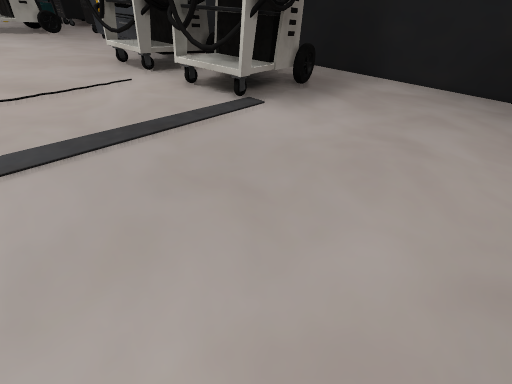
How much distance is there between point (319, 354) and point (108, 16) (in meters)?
2.084

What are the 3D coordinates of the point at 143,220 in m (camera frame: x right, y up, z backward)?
(-0.210, -0.053, -0.434)

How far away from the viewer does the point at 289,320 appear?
12.10 inches

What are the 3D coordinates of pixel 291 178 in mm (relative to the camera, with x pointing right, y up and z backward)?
(89, 34, -584)

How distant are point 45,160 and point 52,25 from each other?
347.5 cm

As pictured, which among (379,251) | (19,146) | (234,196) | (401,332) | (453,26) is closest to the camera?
(401,332)

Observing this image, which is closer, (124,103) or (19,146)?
(19,146)

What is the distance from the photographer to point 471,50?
1.470 m

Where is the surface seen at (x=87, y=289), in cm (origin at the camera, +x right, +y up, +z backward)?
(-23.3, -13.5, -32.2)

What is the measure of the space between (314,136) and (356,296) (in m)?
0.586

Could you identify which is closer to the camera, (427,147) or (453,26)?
(427,147)

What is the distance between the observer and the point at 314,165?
646mm

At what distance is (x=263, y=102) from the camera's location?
1.079 meters

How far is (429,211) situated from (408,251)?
0.528 feet

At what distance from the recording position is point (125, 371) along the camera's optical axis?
0.828 feet

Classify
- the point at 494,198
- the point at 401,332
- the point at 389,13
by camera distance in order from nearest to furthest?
the point at 401,332, the point at 494,198, the point at 389,13

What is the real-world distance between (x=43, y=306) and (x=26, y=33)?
3.753 m

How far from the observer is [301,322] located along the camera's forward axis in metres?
0.306

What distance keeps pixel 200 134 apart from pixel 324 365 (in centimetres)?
67.6

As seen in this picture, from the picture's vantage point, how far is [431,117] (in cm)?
109.0

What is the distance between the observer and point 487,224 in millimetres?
494

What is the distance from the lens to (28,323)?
11.14 inches

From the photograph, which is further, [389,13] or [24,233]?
[389,13]
